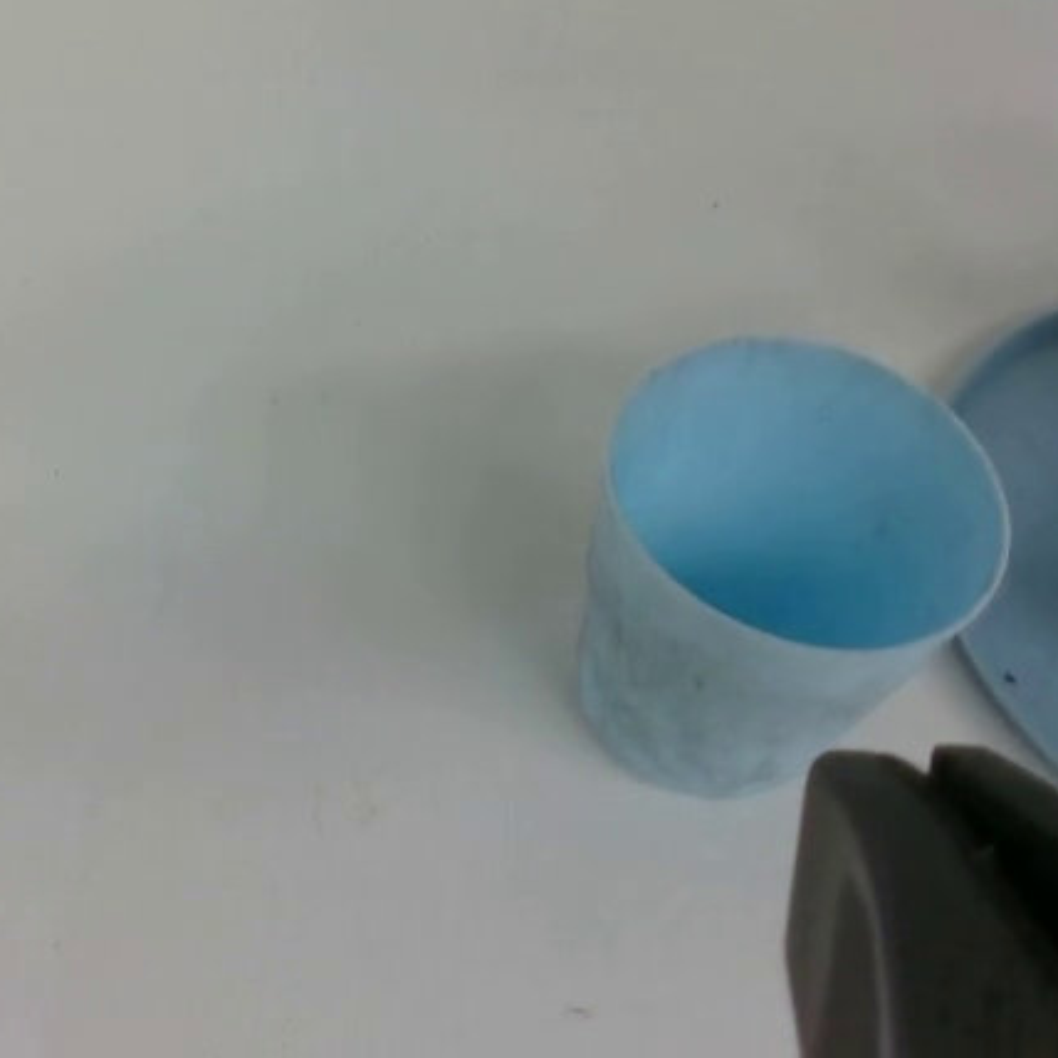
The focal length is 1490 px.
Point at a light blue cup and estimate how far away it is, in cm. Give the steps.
Pixel: (784, 562)
Edge pixels: (753, 793), (836, 348)
Size in pixels = √((836 - 753)² + (793 - 348)²) = 453 px
Actual size ≈ 10.9 cm
Depth = focal length · actual size / size in pixels = 1490 · 10.9 / 453 = 35.9 cm
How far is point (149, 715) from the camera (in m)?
0.375
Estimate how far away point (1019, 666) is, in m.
0.392
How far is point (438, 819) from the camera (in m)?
0.362
